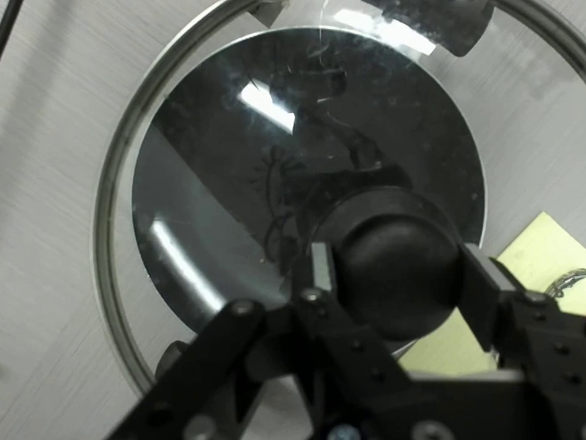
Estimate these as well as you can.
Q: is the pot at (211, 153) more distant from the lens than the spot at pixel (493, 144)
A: no
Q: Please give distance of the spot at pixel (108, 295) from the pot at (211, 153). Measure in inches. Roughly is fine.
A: 3 in
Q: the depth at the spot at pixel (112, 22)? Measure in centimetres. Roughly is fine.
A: 38 cm
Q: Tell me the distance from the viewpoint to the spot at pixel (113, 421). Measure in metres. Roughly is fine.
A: 0.48 m
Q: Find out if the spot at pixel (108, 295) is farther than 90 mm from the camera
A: yes
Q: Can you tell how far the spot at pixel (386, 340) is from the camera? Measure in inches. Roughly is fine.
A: 6 in
